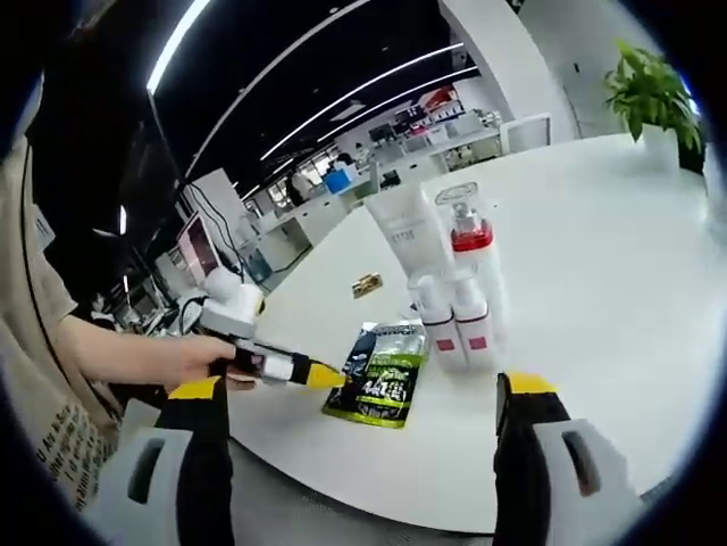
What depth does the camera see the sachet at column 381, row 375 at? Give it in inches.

10.8 inches.

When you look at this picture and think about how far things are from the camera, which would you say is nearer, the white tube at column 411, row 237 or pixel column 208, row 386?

Pixel column 208, row 386.

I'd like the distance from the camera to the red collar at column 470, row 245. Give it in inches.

7.4 inches.

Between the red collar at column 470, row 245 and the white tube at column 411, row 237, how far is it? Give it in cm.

5.8 centimetres.

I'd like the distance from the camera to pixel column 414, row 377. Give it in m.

0.249 metres.

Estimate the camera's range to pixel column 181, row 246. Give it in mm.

770 millimetres.

